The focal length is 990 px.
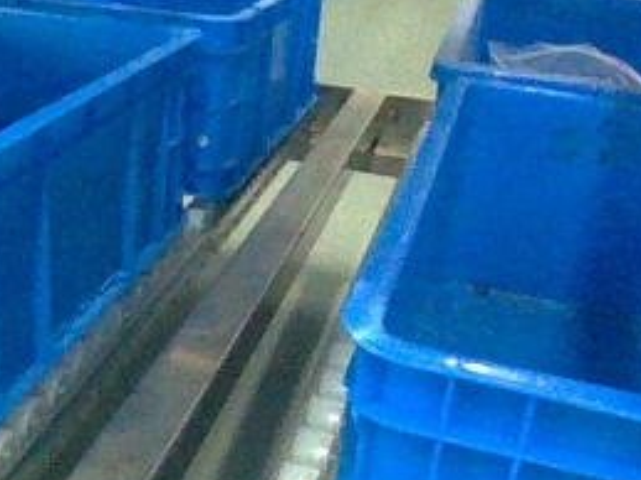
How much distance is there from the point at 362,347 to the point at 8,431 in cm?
28.3

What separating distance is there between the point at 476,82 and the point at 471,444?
42.2 cm

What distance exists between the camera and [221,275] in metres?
0.71

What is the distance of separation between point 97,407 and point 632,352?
1.245ft

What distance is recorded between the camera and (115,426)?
521 mm

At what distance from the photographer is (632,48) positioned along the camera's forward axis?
1.11 m

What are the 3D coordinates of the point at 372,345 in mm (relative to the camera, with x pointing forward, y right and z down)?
(343, 17, 36)

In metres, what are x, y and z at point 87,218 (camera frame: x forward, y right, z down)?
(0.623, -0.150, -0.014)

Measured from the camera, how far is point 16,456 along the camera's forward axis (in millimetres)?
539

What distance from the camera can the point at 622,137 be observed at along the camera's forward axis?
0.72m

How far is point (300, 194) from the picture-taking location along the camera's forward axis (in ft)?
2.88

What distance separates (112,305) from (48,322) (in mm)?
110

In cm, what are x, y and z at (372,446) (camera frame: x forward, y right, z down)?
(36.3, 1.8, 7.5)

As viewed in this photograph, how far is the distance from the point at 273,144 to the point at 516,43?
1.012ft

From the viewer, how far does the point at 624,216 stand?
2.421 ft

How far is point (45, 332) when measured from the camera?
576mm

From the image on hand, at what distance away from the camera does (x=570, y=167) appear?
732 millimetres
